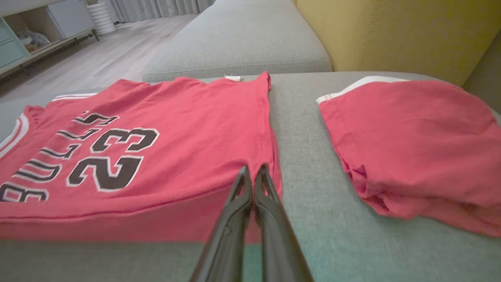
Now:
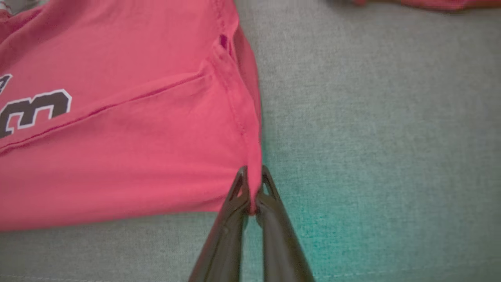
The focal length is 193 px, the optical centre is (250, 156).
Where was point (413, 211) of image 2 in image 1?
out of view
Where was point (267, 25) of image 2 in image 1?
[321, 221]
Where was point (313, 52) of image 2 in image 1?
[370, 267]
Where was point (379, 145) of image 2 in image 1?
out of view
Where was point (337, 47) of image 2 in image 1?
[394, 265]
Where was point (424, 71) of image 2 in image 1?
out of view
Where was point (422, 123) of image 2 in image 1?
out of view
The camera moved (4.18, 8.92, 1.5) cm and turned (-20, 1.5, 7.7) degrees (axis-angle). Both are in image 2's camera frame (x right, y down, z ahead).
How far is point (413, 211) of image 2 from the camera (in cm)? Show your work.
Match in image 1: out of view, so can't triangulate
Estimated depth ≈ 10.5 cm
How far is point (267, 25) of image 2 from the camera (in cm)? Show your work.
Match in image 1: (321, 221)
Lens distortion: small
Corrected for the turn = (321, 221) rotated by (20, -1.5, -7.7) degrees = (316, 142)
Shift in y = 142 − 25 = 117 px
Pixels from centre = 142 − 156 = -14 px
Depth = (focal length × move down − pixels from centre × move ahead) ÷ shift = (193 × 8.92 − (-14) × 1.5) ÷ 117 = (1721.56 − (-21)) ÷ 117 = 1742.56 ÷ 117 = 14.9 cm
